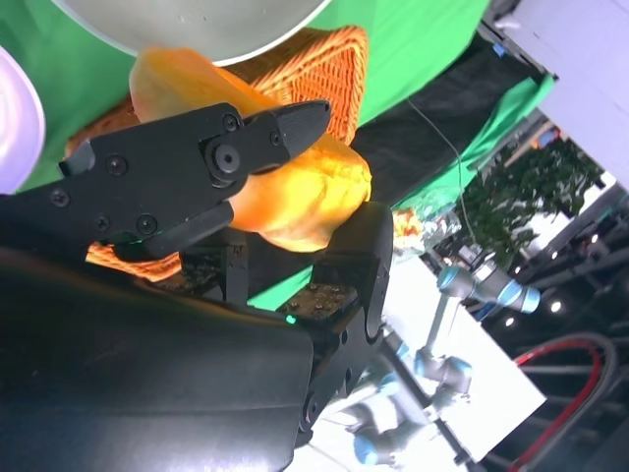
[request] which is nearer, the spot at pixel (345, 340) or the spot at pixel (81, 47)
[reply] The spot at pixel (345, 340)
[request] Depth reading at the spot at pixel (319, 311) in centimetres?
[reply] Approximately 10.0 cm
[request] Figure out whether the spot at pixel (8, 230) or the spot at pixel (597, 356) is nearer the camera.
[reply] The spot at pixel (8, 230)
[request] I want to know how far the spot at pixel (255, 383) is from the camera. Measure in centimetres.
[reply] Approximately 6.6 cm
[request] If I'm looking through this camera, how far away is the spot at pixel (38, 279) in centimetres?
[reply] Approximately 5.0 cm
